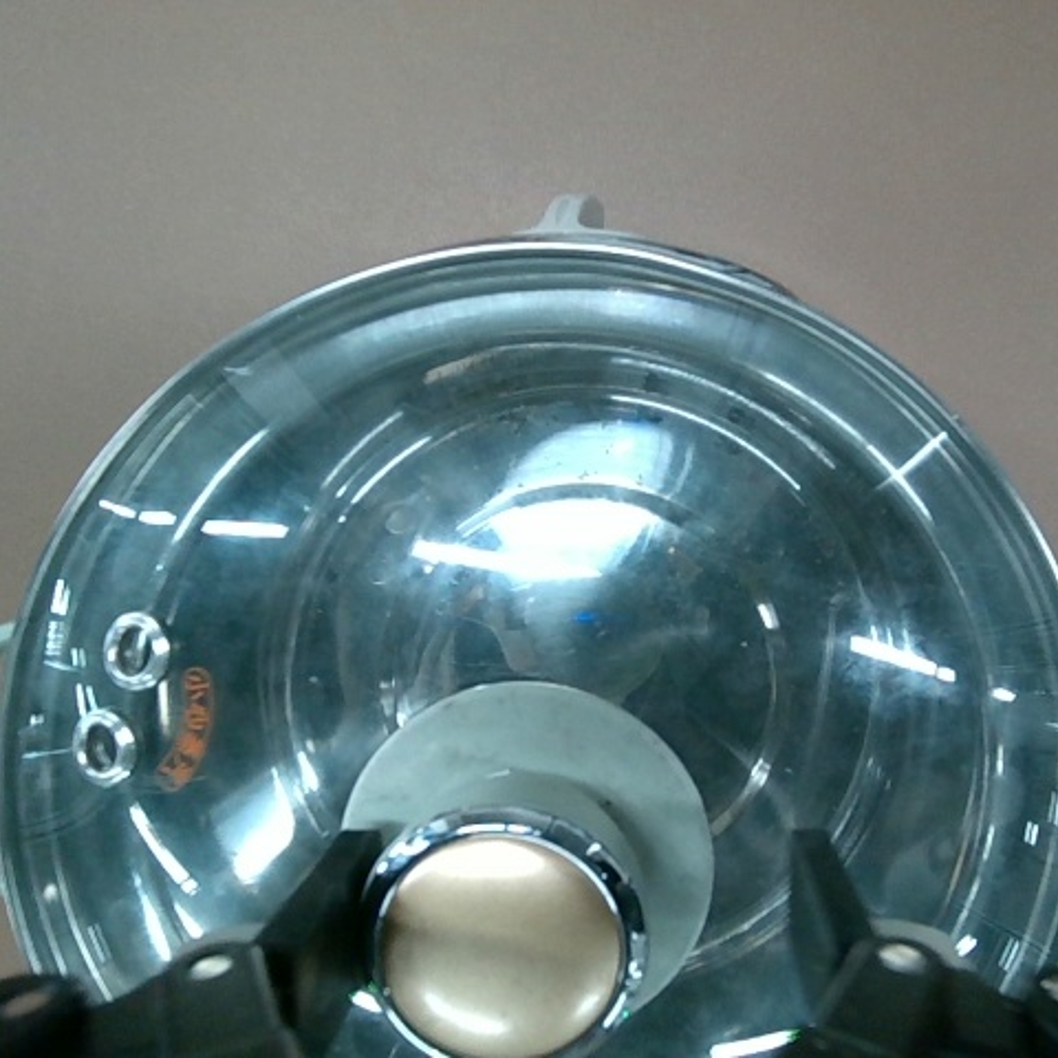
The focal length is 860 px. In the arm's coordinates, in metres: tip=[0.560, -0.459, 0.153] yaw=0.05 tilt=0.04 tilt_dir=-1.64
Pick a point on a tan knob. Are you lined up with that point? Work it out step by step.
Tan knob: pixel (508, 944)
Where the gripper would land: (585, 861)
Offset right in the picture ≈ -0.009 m
Offset up in the picture ≈ 0.005 m (measured parallel to the ground, though from here the point appears below the landing spot)
Picture right, in the arm's axes = (cos(yaw), sin(yaw)) = (cos(0.05), sin(0.05)) = (0.999, 0.050)
Picture up, in the arm's axes = (-sin(yaw), cos(yaw)) = (-0.050, 0.999)
Move = offset right × picture right + offset up × picture up = -0.009 × (0.999, 0.050) + 0.005 × (-0.050, 0.999) = (-0.009, 0.005) m
Target = tip + move = (0.560, -0.459) + (-0.009, 0.005) = (0.551, -0.454) m
Length of the move = √((-0.009)² + 0.005²) = 0.010 m
Lined up (within 0.02 m)? 0.010 < 0.02, so yes
